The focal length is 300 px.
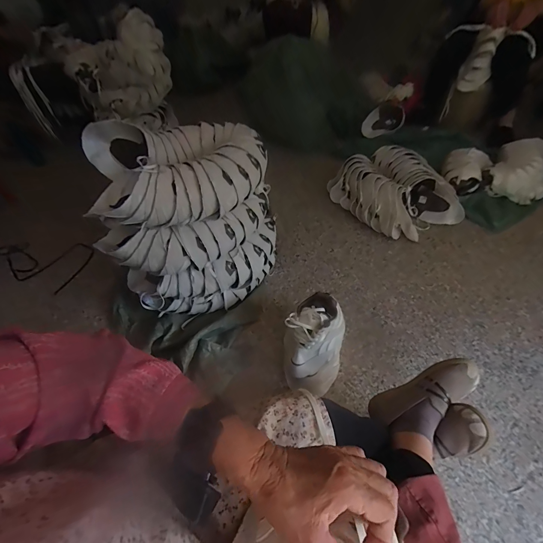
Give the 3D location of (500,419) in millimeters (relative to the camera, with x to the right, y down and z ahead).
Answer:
(572, 370, 746)

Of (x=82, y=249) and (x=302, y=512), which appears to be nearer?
(x=302, y=512)

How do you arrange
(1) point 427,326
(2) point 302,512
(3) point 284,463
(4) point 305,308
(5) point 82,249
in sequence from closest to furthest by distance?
(2) point 302,512
(3) point 284,463
(4) point 305,308
(1) point 427,326
(5) point 82,249

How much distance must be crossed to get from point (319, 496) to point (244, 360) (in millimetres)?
663

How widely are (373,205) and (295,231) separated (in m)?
0.317

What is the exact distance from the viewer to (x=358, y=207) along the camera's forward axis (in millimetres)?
1204

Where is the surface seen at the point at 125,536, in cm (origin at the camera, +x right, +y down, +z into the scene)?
(-11.0, 19.9, 22.4)

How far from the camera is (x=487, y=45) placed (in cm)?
126.5

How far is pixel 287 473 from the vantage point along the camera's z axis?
0.840 ft

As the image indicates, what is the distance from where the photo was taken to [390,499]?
0.259 metres

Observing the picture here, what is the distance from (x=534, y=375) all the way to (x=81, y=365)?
1057 mm

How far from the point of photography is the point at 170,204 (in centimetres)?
67.1

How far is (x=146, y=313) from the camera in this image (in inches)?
38.42

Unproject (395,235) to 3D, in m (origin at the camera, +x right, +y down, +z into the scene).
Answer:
(0.470, -0.137, 1.127)

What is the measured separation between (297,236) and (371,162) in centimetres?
49.8

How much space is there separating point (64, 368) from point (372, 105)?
6.111ft

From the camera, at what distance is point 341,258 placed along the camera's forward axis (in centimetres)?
111.3

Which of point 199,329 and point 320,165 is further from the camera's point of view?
point 320,165

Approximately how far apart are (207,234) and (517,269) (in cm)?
105.8

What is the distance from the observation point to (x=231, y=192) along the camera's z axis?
0.703 m

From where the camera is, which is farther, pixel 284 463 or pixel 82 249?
pixel 82 249

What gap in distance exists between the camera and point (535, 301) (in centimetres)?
95.6

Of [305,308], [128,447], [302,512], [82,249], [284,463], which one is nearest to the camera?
[302,512]
